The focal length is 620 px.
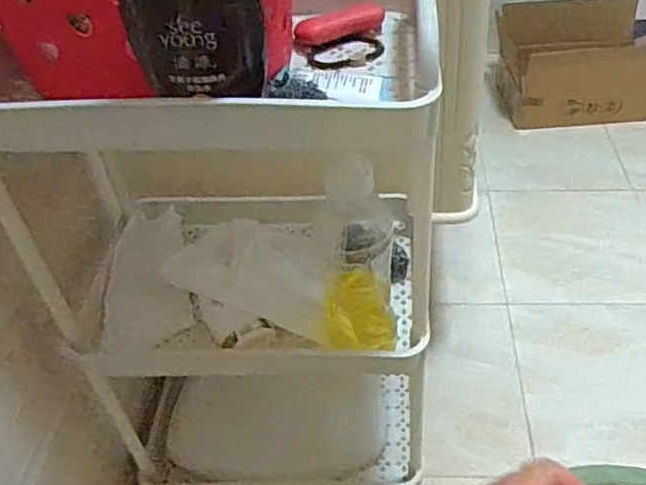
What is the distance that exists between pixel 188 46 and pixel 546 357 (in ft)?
2.541

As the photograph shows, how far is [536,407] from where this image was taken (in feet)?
2.929

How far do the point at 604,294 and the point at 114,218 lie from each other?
2.604 ft

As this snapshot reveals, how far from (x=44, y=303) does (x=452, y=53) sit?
1.494 feet

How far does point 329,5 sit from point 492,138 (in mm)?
818

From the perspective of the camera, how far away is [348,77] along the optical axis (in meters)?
0.494

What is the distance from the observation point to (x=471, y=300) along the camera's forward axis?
102.5 centimetres

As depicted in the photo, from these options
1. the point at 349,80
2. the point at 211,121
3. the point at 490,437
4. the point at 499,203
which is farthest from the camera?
the point at 499,203

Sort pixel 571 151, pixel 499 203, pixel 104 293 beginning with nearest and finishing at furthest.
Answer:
pixel 104 293 → pixel 499 203 → pixel 571 151

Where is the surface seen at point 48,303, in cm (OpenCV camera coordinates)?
(-24.2, 5.3, 58.5)

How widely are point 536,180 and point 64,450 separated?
3.145 ft

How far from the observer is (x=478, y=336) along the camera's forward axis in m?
0.974

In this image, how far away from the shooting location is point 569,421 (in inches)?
34.48

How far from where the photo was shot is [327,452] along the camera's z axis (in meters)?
0.834

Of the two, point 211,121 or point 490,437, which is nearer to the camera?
point 211,121

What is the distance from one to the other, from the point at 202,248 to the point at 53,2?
31.8 cm

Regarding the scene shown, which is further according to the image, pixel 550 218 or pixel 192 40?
pixel 550 218

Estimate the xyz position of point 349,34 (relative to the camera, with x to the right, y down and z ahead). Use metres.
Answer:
(0.024, -0.186, 0.546)

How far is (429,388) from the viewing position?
36.11 inches

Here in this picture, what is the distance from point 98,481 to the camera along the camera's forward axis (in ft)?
2.436

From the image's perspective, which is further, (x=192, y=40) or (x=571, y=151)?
(x=571, y=151)

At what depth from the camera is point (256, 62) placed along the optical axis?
0.413m

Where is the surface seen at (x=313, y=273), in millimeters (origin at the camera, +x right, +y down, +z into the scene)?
(-8, 33, 687)
